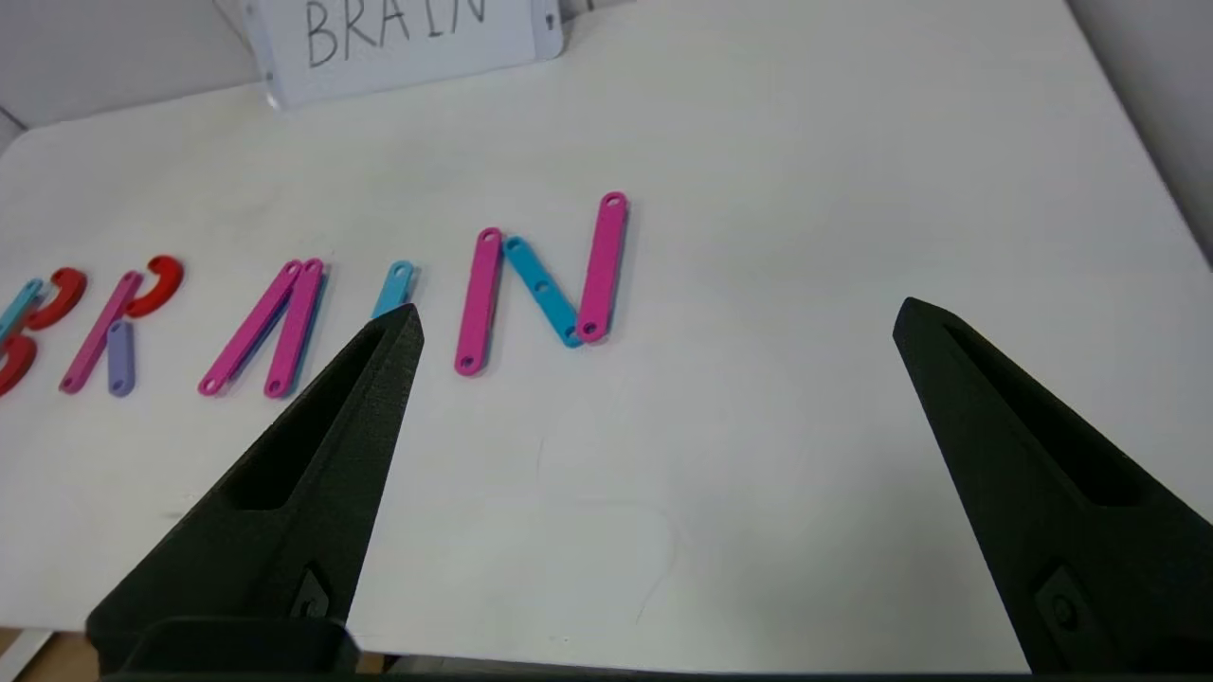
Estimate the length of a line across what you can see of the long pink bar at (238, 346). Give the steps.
Real size: about 12.8 cm
Endpoints: (205, 395), (298, 261)
Size in the image = sqrt((298 - 205)^2 + (395 - 261)^2) = 163 px
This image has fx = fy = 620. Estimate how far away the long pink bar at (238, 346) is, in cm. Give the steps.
Distance = focal length * real size / size in the image = 620 * 12.8 / 163 = 48.7 cm
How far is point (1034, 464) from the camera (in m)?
0.083
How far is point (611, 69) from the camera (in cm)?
55.9
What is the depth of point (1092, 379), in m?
0.311
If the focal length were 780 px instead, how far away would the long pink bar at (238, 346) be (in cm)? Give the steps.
Distance = focal length * real size / size in the image = 780 * 12.8 / 163 = 61.3 cm
